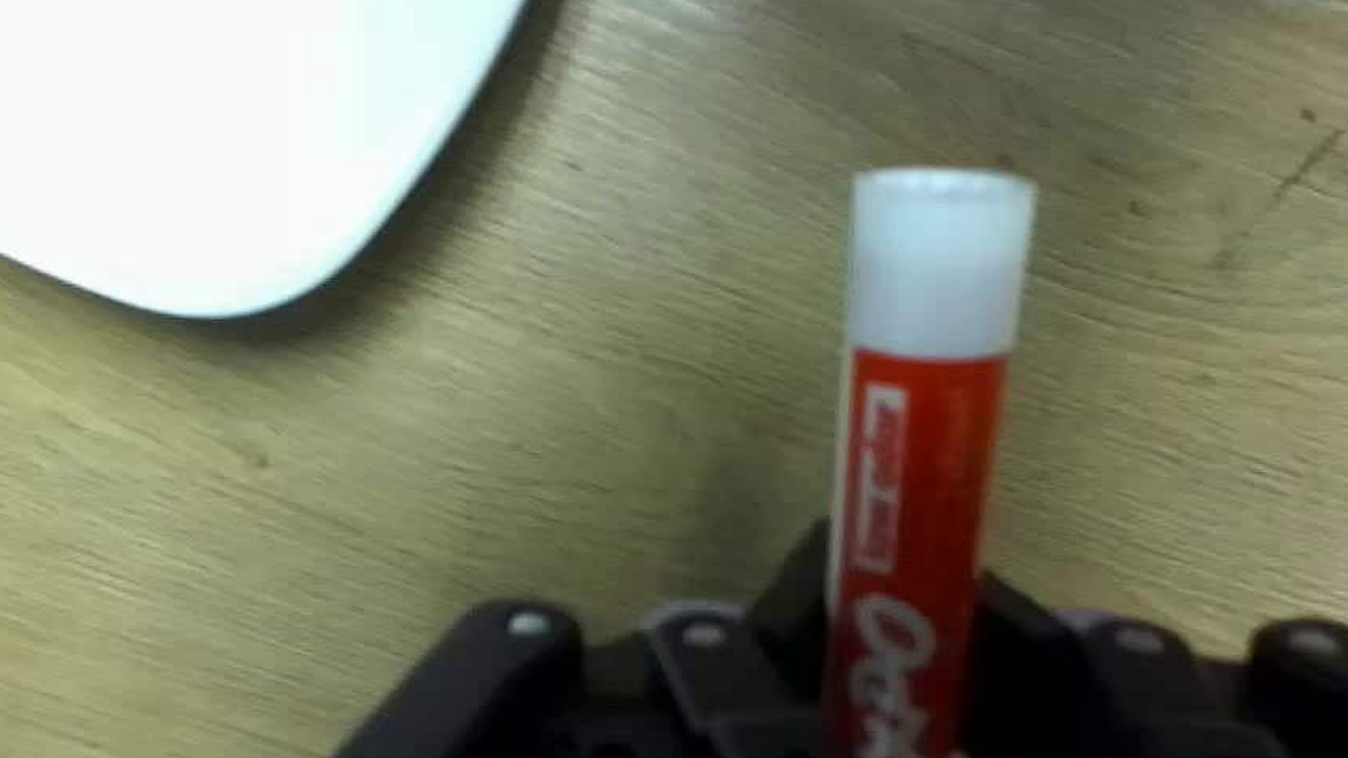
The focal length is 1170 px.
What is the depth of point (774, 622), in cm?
13.3
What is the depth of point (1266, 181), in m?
0.289
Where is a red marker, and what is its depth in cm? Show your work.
Pixel: (940, 220)
Opposite edges: (837, 495), (982, 505)
Size in pixels = √((982 − 837)² + (505 − 495)²) = 145 px
True size ≈ 1.6 cm
Distance = focal length × true size / size in pixels = 1170 × 1.6 / 145 = 12.9 cm
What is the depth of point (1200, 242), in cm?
29.2
